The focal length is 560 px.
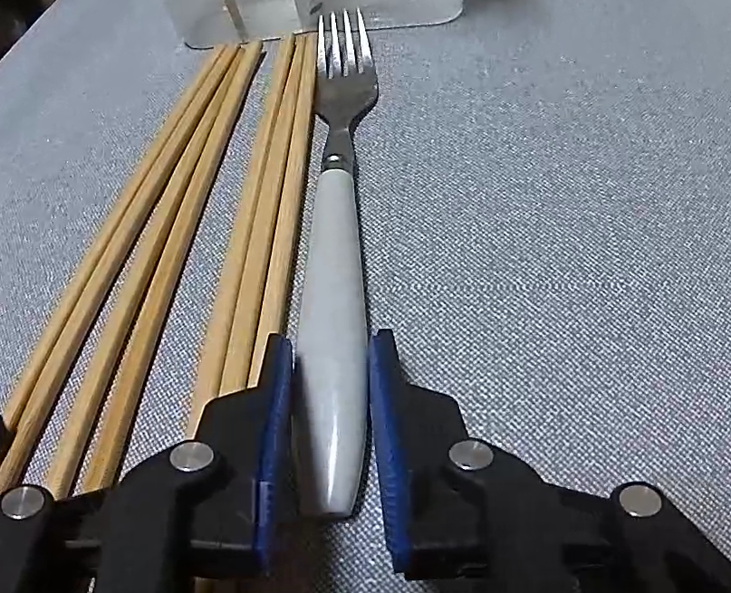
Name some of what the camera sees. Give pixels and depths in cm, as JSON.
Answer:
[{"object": "fork", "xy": [334, 313], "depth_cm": 13.6}]

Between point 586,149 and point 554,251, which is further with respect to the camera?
point 586,149

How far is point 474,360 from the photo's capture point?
133mm

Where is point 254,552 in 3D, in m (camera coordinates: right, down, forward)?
(-0.014, 0.035, 0.068)

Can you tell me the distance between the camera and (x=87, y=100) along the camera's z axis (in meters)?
0.232

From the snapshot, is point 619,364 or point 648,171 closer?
point 619,364

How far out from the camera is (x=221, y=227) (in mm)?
171

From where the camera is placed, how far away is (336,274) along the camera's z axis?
0.144 metres

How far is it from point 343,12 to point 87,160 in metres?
0.132

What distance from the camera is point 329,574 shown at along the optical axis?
108 mm

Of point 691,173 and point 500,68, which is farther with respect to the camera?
point 500,68

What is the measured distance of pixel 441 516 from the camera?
0.076m

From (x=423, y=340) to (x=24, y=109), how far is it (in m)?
0.243

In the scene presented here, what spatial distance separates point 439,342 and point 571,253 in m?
0.045

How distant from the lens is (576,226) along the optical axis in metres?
0.151

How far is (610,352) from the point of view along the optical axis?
12.8cm

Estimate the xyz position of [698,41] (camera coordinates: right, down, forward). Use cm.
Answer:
(15.1, -10.6, 19.5)

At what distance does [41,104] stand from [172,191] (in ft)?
0.434
